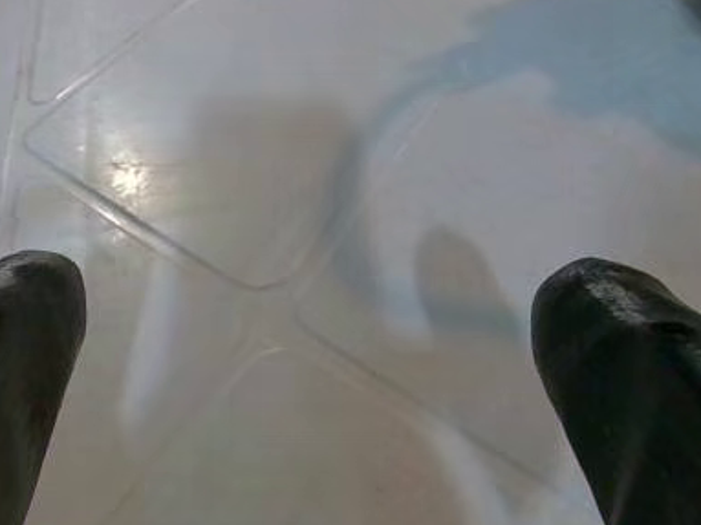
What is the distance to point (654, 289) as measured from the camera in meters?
0.094

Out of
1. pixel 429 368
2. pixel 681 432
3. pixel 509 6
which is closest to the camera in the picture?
pixel 681 432

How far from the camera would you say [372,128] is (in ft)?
0.781

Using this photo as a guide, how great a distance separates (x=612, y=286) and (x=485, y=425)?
8.4 centimetres

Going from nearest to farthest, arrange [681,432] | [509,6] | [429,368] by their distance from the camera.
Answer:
[681,432] < [429,368] < [509,6]

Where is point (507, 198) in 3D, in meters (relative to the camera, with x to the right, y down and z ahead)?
(0.045, -0.019, 0.219)

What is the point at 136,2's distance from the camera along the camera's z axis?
0.289 metres

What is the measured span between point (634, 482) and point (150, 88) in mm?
212

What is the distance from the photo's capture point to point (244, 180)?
0.726ft

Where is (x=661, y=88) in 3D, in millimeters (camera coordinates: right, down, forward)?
(102, -58, 255)

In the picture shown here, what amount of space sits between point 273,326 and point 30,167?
0.099 metres

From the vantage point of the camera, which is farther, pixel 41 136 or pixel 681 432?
pixel 41 136

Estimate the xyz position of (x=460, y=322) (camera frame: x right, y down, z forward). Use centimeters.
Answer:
(2.7, 1.5, 18.9)

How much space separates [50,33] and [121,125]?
70 millimetres

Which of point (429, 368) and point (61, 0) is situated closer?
point (429, 368)

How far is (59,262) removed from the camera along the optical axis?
0.100 metres

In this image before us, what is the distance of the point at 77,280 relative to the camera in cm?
10.5

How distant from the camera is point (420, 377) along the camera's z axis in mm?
178

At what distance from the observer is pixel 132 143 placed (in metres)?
0.231

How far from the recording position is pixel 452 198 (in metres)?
0.218

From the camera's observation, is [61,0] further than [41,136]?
Yes

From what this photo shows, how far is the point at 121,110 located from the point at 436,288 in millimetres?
123

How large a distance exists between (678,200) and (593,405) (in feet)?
0.488
